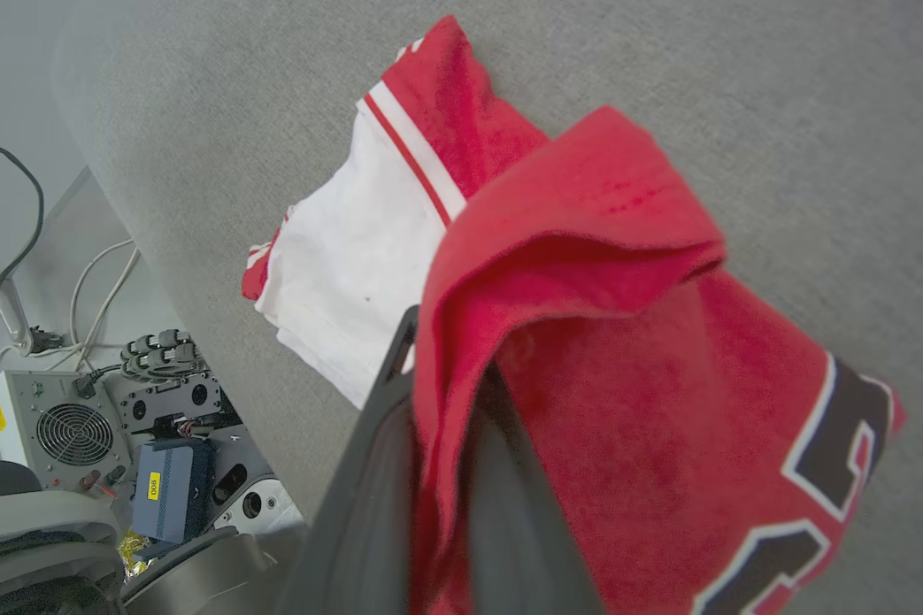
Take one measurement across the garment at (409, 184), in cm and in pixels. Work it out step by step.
Actual size ~ 16.8 cm
Edges: (291, 348), (488, 77)
Size in the image = sqrt((488 - 291)**2 + (348 - 77)**2) = 335 px
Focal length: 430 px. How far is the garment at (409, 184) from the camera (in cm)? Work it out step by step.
Distance = focal length * actual size / size in the image = 430 * 16.8 / 335 = 21.6 cm
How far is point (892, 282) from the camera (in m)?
0.143
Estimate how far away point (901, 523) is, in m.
0.131
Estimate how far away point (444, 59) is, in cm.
19.6
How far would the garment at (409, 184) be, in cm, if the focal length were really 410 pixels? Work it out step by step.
Distance = focal length * actual size / size in the image = 410 * 16.8 / 335 = 20.6 cm
